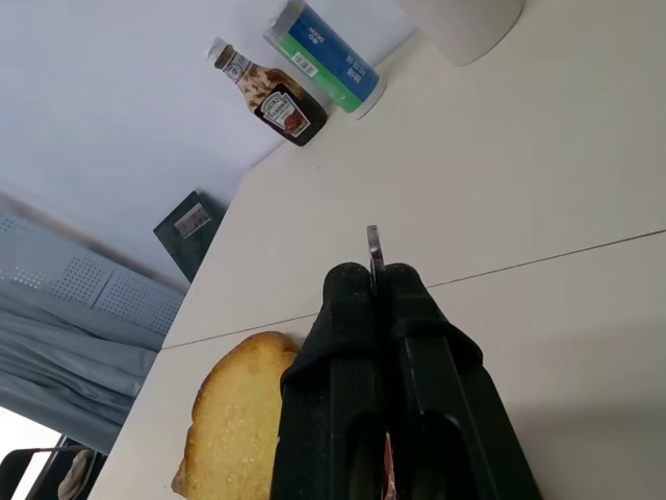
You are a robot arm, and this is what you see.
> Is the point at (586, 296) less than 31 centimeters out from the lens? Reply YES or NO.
YES
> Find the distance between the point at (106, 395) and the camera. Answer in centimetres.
Approximately 137.3 centimeters.
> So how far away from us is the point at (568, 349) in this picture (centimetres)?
The depth is 18.2 centimeters.
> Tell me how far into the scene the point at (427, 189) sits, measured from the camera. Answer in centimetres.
It's about 33.4 centimeters away.
